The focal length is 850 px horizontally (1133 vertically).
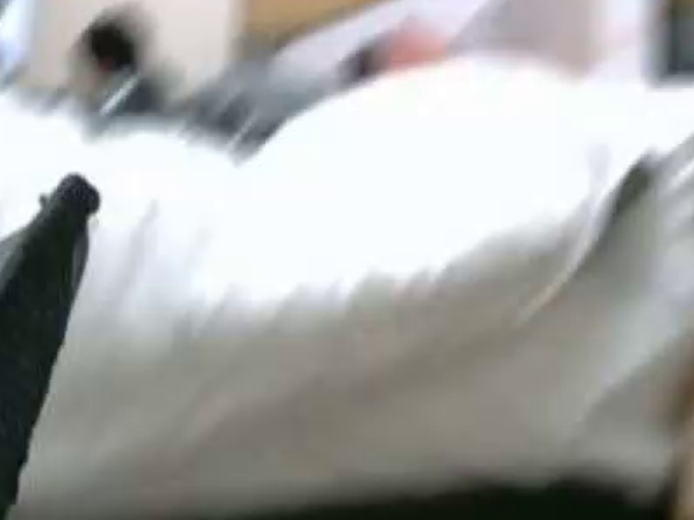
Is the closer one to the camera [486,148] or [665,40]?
[486,148]

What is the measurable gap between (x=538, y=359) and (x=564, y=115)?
0.917ft

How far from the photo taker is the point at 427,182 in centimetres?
95.3

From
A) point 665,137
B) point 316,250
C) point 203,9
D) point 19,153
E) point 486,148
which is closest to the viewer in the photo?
point 19,153

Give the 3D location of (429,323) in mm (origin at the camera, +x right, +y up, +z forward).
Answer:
(84, -48, 858)

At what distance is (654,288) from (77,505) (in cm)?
85.2

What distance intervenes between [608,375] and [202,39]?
2150mm

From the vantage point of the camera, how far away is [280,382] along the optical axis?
74.7 centimetres

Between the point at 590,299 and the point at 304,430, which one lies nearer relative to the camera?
the point at 304,430

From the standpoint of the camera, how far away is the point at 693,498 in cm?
120.6

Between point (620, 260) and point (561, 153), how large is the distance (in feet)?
0.917

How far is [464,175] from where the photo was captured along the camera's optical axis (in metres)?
1.001

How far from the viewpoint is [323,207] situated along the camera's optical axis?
80.9cm

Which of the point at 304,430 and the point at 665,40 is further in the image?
the point at 665,40

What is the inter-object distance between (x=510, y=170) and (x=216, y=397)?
47.8 cm

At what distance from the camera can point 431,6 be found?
6.612 feet

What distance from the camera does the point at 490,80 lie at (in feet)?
4.009

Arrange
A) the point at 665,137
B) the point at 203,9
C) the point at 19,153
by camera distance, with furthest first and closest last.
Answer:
the point at 203,9, the point at 665,137, the point at 19,153

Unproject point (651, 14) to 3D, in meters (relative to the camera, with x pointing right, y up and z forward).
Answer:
(0.567, 0.343, 1.544)

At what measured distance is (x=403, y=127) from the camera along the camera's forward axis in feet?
4.041

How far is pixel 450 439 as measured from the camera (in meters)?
0.942

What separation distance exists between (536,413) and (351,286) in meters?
0.359

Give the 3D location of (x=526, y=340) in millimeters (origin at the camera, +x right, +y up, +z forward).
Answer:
(218, -73, 1021)
